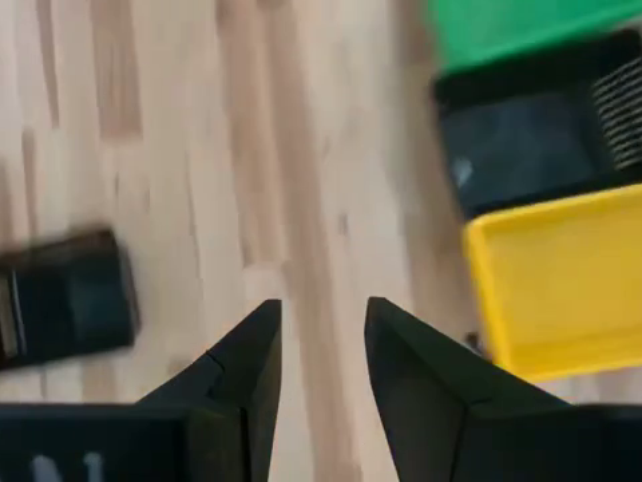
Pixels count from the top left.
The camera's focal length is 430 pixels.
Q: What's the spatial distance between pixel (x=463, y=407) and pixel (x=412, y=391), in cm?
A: 1.7 cm
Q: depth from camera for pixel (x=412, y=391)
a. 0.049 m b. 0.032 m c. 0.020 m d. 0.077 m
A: d
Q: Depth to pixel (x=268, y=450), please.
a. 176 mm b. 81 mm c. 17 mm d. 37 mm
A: b
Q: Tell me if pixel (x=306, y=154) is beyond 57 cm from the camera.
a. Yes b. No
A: b
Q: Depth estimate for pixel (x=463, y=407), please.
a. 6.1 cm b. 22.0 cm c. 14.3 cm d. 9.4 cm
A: a
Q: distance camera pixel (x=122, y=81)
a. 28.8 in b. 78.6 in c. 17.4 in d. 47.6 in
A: c
